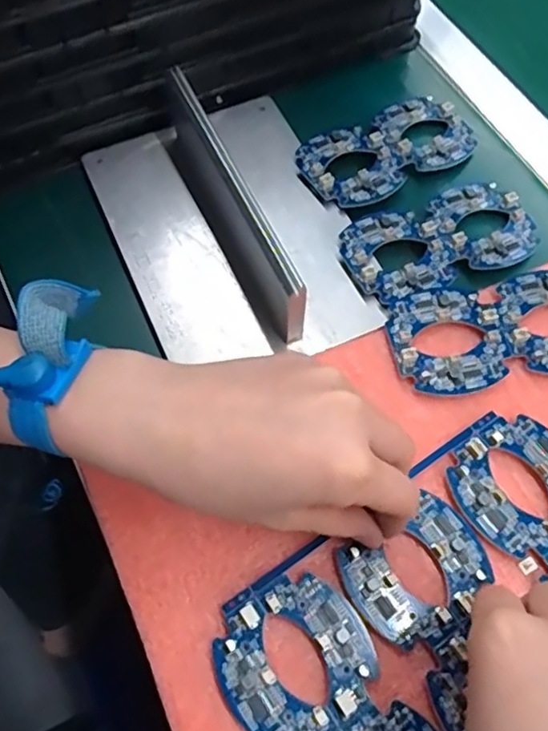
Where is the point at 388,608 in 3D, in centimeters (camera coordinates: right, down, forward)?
(5.4, 11.4, 27.6)

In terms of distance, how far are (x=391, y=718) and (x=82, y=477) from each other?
18.3 cm

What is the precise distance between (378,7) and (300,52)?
2.58 inches

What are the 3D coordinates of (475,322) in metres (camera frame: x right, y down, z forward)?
(0.116, -0.025, 0.345)

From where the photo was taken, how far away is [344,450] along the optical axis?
0.719 ft

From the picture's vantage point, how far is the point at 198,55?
39.7 centimetres

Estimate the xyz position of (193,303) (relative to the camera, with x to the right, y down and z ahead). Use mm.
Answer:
(-48, -37, 357)

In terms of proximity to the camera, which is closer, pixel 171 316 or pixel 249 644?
pixel 249 644

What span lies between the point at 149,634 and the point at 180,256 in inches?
8.58

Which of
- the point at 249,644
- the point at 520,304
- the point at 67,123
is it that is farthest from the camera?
the point at 67,123

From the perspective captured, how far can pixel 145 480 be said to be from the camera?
0.749 ft

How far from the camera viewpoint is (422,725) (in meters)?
0.25

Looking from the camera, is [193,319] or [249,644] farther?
[193,319]

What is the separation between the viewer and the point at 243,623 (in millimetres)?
269

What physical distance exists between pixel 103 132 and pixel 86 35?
6.6 cm

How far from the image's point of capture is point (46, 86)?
1.203 feet

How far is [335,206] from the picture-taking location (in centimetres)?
39.1

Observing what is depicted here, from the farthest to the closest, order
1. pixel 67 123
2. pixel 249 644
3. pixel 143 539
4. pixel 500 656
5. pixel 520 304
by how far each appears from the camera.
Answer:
pixel 67 123
pixel 520 304
pixel 143 539
pixel 249 644
pixel 500 656

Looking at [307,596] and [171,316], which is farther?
[171,316]

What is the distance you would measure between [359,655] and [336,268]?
21.7 cm

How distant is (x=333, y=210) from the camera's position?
0.39 metres

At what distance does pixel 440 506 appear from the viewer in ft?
0.98

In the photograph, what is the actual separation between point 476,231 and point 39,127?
0.29 metres
